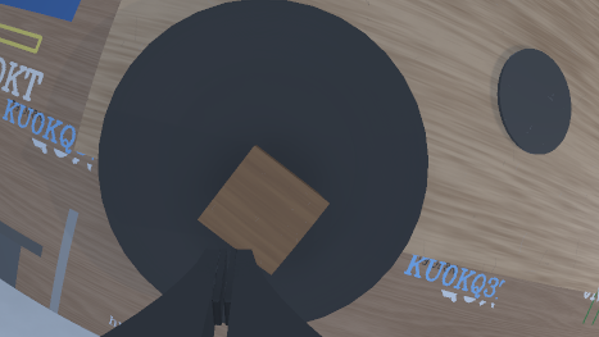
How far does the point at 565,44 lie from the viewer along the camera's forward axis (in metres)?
0.291

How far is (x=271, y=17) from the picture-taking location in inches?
9.71

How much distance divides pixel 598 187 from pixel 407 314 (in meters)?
0.259

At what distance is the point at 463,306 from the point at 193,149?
27.8 cm

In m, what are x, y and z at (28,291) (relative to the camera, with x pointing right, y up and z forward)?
(-0.255, -0.123, 0.261)

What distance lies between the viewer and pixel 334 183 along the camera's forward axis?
0.898ft

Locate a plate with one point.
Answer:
(282, 108)

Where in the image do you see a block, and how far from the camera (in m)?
[263,209], 0.213 m

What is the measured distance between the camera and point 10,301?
0.419m

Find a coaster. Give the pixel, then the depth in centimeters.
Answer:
(534, 101), 28.6 centimeters

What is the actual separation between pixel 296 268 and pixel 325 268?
22 mm

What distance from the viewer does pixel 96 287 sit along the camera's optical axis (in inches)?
10.51

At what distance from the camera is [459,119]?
284mm

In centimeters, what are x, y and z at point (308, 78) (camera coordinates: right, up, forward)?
(0.7, 6.8, 26.6)

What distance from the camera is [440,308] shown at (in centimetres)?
29.4

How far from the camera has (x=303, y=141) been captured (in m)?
0.270

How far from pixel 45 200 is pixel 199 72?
179mm
